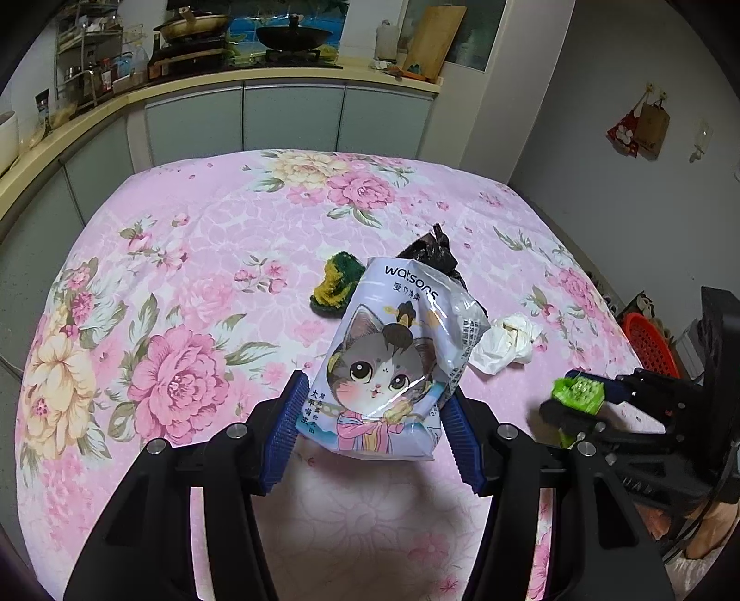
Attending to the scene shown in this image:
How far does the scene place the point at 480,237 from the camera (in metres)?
0.302

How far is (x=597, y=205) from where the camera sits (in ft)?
4.822

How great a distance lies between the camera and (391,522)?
122 mm

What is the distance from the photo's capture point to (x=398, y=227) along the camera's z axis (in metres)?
0.283

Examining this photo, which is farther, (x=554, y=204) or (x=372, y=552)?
(x=554, y=204)

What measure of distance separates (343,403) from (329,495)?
0.078m

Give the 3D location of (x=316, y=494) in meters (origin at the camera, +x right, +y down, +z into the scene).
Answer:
(-0.028, 0.099, 0.126)

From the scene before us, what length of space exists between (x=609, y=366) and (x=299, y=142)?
110.5cm

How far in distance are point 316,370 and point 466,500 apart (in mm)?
125

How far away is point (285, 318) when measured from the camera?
19.2cm

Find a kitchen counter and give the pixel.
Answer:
[231,79]

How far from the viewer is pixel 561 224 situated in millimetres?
1835

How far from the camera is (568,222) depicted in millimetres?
1767

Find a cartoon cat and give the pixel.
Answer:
(393,356)

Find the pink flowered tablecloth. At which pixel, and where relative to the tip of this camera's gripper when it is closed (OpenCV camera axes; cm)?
(185, 278), offset (-14.5, -5.8, 6.2)

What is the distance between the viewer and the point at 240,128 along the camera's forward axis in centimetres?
78.4

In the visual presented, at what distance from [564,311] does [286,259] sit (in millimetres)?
283

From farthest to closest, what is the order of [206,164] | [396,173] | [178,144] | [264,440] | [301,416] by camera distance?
[178,144] > [396,173] > [206,164] > [301,416] > [264,440]

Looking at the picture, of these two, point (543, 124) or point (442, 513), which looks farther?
point (543, 124)

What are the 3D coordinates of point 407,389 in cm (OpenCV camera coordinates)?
(1.3, 2.7, 9.2)
